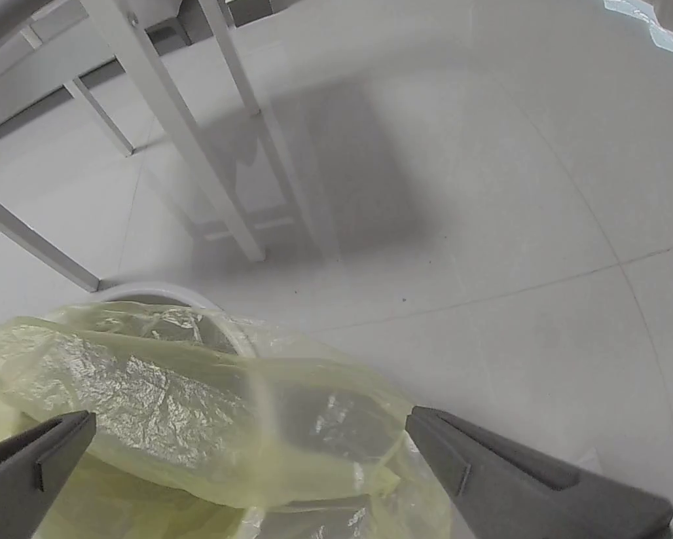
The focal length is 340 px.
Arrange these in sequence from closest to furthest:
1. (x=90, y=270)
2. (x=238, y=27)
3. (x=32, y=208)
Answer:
(x=90, y=270)
(x=32, y=208)
(x=238, y=27)

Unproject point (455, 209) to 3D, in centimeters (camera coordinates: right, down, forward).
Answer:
(18.0, -8.5, 50.6)

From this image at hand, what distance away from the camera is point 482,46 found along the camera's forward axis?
0.693 m

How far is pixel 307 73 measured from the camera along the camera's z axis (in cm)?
72.7

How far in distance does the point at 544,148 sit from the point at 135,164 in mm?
835

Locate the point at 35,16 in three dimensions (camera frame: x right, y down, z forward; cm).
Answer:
(-20.6, -18.6, 14.2)

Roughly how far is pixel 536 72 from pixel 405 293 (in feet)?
1.914

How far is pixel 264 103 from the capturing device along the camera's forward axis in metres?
0.696

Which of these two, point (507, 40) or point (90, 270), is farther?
point (507, 40)

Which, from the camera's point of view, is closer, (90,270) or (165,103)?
(165,103)

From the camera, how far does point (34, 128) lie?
90.9 cm

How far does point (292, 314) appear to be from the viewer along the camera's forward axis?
0.465 metres

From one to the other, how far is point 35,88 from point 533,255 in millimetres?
611

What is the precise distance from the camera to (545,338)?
40.8 centimetres

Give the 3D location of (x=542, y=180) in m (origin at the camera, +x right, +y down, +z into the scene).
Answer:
(0.333, -0.133, 0.511)

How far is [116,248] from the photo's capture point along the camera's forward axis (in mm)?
561

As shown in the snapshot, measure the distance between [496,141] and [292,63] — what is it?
1.706ft

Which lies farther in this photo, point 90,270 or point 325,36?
point 325,36

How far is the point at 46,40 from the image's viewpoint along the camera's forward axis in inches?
6.69

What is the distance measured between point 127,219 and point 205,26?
0.882m

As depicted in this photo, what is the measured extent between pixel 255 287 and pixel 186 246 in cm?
16.0

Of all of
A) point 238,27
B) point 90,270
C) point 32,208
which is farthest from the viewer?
point 238,27

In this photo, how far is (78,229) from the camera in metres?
0.604
